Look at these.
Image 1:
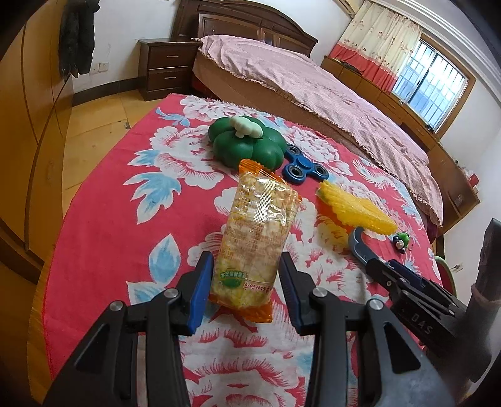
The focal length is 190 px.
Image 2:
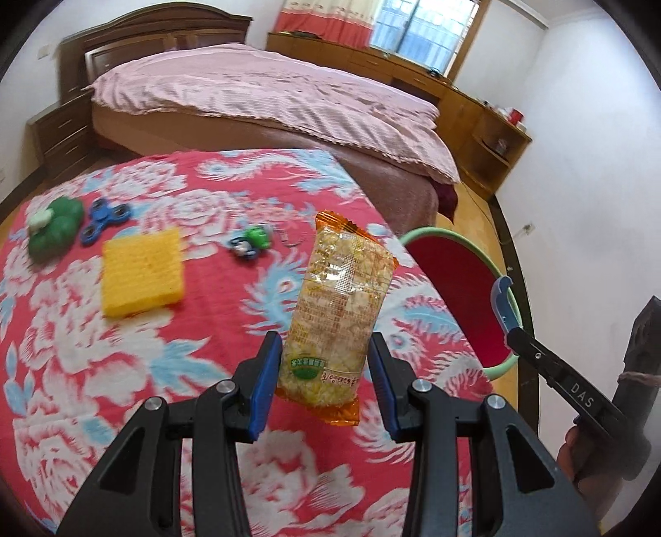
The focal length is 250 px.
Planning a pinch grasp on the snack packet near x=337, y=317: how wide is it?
About 1.5 inches
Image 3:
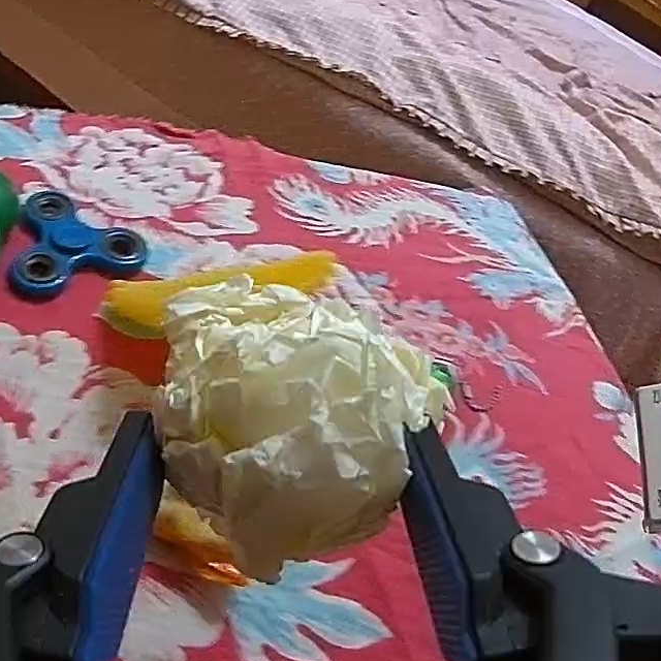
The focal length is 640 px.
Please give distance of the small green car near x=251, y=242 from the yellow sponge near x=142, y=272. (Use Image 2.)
About 4.0 inches
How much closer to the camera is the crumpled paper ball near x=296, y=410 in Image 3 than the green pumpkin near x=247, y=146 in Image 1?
3.4 inches
